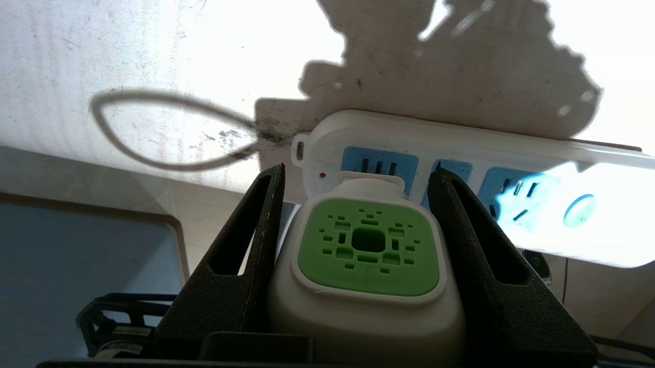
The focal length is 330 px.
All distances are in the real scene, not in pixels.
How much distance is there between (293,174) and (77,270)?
113.9 centimetres

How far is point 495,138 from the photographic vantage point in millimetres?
172

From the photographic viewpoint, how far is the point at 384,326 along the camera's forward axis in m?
0.07

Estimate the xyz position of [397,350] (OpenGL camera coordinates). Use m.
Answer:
(0.014, -0.033, -0.068)

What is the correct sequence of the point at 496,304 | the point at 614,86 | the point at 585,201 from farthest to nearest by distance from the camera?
the point at 585,201 > the point at 614,86 > the point at 496,304

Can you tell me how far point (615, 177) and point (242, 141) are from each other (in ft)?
0.68

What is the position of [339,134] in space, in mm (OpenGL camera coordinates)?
(6, 28, -170)

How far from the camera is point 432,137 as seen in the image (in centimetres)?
17.1

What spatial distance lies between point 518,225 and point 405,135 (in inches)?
3.58

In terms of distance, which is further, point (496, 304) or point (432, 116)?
point (432, 116)

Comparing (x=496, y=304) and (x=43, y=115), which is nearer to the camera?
(x=496, y=304)

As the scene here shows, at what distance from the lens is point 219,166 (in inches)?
8.16

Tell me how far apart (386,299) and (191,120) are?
0.542ft

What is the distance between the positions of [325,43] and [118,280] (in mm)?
1162

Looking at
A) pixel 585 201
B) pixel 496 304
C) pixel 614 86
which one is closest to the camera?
pixel 496 304

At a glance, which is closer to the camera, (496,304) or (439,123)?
(496,304)

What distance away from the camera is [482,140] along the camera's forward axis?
17.2 centimetres

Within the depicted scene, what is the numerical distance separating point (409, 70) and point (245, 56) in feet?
0.28

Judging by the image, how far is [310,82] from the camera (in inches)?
6.90

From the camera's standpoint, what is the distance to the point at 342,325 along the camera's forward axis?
0.227 feet

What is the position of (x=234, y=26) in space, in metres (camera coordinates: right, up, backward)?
(-0.046, 0.081, -0.166)

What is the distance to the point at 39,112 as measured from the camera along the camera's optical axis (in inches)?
7.79

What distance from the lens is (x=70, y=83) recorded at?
18.8 cm
